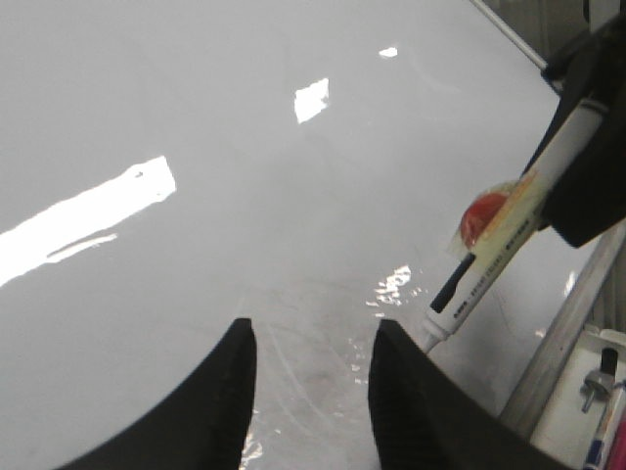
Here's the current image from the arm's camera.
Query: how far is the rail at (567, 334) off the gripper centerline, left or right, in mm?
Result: 191 right
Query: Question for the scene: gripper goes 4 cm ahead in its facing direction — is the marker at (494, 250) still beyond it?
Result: yes
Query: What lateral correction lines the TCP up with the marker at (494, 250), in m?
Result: 0.075 right
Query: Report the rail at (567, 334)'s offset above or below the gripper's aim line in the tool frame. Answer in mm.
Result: 137 down
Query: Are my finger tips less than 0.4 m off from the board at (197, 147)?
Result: yes
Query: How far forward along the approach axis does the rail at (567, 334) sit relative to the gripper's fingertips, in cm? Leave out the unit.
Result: 20.7
